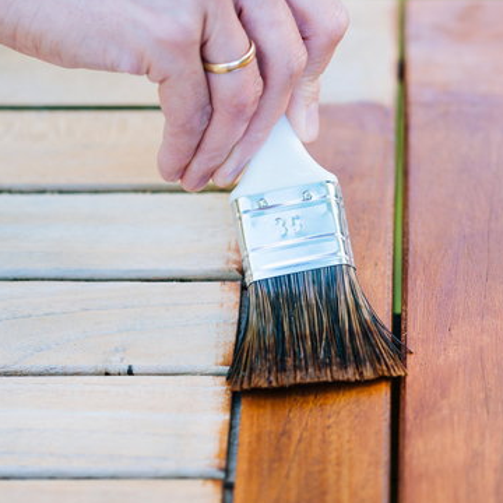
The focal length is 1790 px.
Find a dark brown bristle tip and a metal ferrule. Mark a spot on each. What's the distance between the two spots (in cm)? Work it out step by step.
Dark brown bristle tip: pixel (312, 333), depth ≈ 59.7 cm
Metal ferrule: pixel (292, 229), depth ≈ 61.0 cm
Difference across the image ≈ 3.5 cm
Depth difference = 61.0 − 59.7 = 1.3 cm
Total distance = √(difference across the image² + depth difference²) = √(3.5² + 1.3²) = 3.7 cm
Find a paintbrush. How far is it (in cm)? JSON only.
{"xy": [301, 266], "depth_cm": 60.5}
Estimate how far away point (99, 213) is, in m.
0.645
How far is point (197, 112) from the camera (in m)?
0.609
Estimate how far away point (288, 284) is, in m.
0.607
